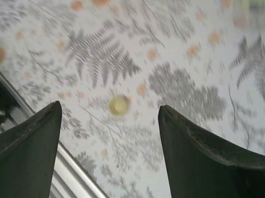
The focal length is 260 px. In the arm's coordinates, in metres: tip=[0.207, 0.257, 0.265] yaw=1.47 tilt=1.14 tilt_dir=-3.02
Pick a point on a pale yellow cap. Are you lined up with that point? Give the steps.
Pale yellow cap: pixel (118, 105)
Where the gripper would land if lowered vertically: (183, 123)
Gap right in the picture ≈ -0.102 m
Gap up in the picture ≈ 0.029 m
Picture right, in the arm's axes = (cos(yaw), sin(yaw)) = (cos(1.47), sin(1.47)) = (0.101, 0.995)
Picture up, in the arm's axes = (-sin(yaw), cos(yaw)) = (-0.995, 0.101)
Move = gap right · picture right + gap up · picture up = -0.102 · (0.101, 0.995) + 0.029 · (-0.995, 0.101) = (-0.039, -0.099) m
New position = tip + move = (0.207, 0.257) + (-0.039, -0.099) = (0.168, 0.158) m
Distance to move = √((-0.039)² + (-0.099)²) = 0.106 m
Lined up (within 0.02 m)? 0.106 ≥ 0.02, so no
